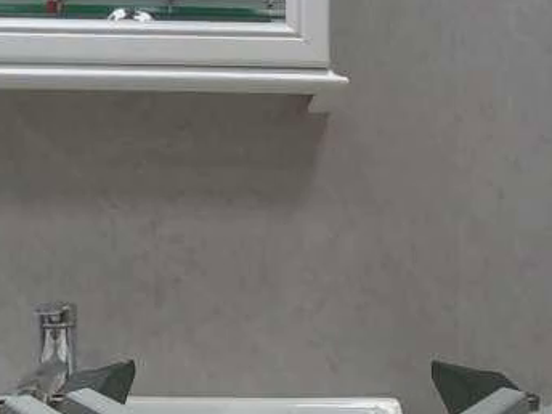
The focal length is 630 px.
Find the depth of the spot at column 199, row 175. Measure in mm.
roughly 781mm
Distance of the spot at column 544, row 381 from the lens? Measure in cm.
roughly 79.1cm
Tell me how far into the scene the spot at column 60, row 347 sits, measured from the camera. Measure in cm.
roughly 66.7cm
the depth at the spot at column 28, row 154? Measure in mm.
roughly 769mm
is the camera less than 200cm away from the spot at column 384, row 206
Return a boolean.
true
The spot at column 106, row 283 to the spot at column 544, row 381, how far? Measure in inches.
roughly 22.2in
